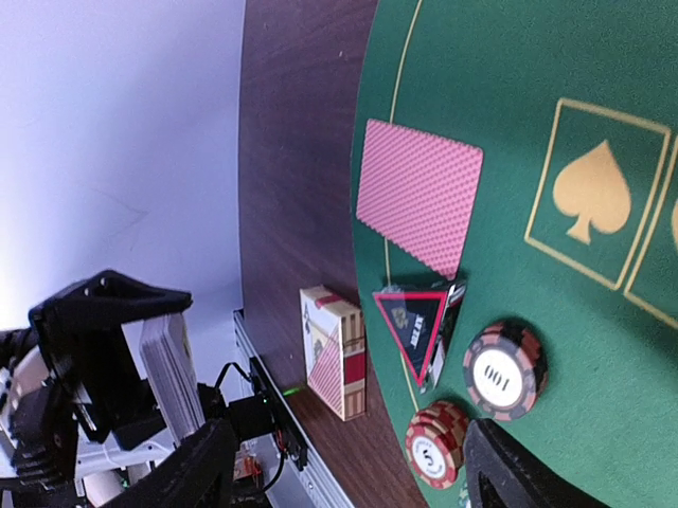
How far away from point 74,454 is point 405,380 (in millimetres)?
195

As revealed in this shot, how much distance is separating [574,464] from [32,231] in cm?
66.5

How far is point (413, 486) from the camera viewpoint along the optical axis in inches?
8.69

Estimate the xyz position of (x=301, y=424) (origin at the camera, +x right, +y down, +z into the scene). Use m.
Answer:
(-0.054, 0.219, 0.416)

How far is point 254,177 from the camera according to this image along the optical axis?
1.392ft

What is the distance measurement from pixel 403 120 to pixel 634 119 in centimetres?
11.8

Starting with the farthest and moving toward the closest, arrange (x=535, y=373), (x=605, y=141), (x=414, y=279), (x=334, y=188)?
1. (x=334, y=188)
2. (x=414, y=279)
3. (x=535, y=373)
4. (x=605, y=141)

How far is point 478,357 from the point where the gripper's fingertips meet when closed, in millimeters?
78

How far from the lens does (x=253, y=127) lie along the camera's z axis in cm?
40.5

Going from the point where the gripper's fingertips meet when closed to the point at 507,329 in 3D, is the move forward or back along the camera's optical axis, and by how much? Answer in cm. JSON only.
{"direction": "forward", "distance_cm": 4.3}

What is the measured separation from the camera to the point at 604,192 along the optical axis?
0.097m

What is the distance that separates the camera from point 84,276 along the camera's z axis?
48.4cm

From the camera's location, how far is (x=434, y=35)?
14.8 cm

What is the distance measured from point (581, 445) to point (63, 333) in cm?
26.7

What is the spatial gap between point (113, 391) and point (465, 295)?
0.232 metres

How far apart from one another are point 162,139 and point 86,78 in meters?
0.151

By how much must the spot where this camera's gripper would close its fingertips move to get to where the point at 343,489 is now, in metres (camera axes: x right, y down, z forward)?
(-0.002, 0.206, 0.242)

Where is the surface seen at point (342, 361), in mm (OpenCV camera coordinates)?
(-1, 77, 245)

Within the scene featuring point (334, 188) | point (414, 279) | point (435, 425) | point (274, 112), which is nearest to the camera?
point (435, 425)

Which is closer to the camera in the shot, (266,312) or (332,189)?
(332,189)

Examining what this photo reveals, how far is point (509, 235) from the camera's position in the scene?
13.6cm

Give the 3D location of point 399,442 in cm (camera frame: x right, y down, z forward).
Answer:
(3.9, 13.4, 22.5)

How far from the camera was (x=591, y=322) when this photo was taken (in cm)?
10.6

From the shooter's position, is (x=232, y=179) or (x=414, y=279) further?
(x=232, y=179)

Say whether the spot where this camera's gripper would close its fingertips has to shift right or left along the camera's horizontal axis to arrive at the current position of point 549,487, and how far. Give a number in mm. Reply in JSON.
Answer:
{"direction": "right", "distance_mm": 40}

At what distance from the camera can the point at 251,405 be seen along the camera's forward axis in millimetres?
471

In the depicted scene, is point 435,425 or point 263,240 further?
point 263,240
